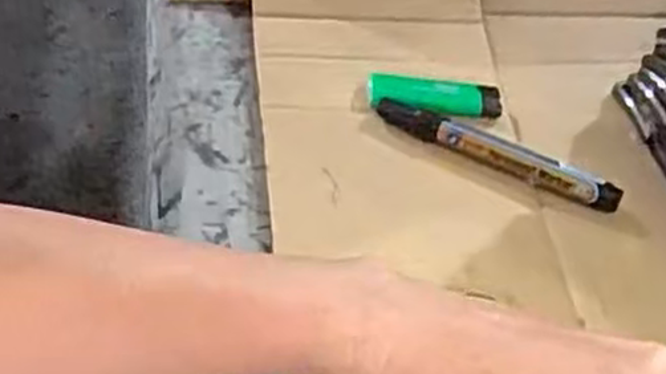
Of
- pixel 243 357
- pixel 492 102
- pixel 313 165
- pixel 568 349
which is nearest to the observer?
pixel 568 349

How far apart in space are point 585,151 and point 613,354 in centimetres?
29.9

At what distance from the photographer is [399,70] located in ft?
1.875

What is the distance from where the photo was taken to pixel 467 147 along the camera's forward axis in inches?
20.65

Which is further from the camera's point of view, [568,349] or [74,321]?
[74,321]

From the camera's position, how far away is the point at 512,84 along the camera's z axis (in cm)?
58.1

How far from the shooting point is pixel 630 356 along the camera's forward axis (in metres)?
0.262

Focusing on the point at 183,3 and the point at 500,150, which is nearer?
the point at 500,150

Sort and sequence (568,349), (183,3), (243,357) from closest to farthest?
(568,349) < (243,357) < (183,3)

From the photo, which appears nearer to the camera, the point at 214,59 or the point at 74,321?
the point at 74,321

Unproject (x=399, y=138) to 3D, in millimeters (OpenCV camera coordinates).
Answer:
(38, -28, 529)

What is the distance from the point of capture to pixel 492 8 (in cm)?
62.0

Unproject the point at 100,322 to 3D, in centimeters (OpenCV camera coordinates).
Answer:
(-7.4, 4.4, 30.2)

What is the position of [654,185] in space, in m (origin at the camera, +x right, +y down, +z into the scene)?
(0.182, -0.001, 0.518)

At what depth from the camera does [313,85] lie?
0.556 meters

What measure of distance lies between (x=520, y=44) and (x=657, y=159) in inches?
4.97

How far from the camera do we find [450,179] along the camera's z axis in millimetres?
513

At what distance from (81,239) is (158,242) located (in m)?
0.027

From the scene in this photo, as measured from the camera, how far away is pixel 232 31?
0.598 m

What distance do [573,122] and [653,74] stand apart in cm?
5.5

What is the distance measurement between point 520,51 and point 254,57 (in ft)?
0.565

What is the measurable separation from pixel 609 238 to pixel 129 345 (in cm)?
28.9

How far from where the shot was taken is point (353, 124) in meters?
0.535
